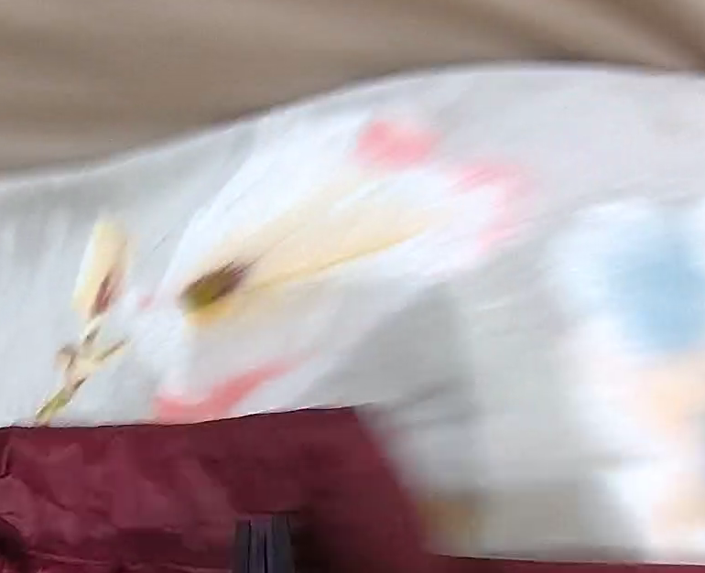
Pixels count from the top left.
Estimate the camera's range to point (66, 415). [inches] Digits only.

9

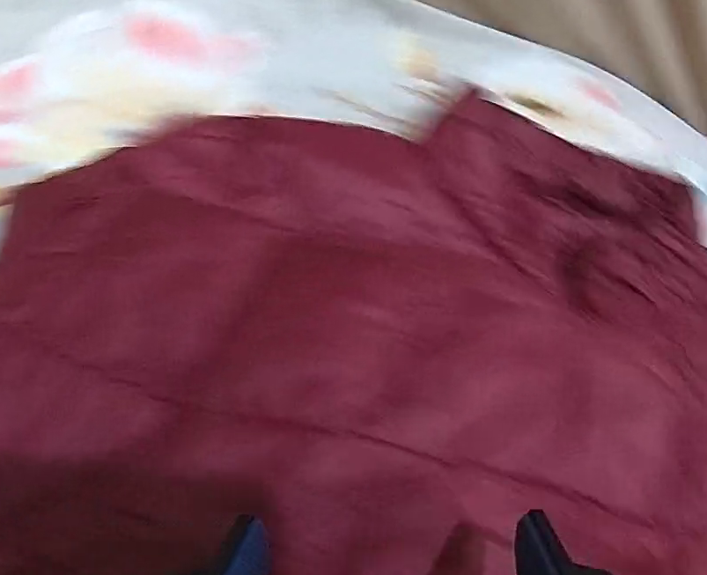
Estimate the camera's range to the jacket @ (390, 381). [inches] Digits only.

7

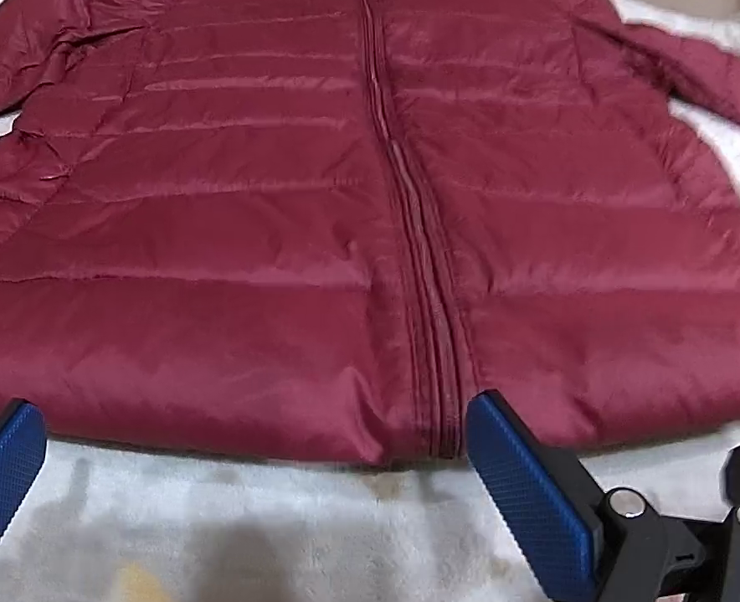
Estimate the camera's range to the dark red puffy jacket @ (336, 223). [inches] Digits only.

5

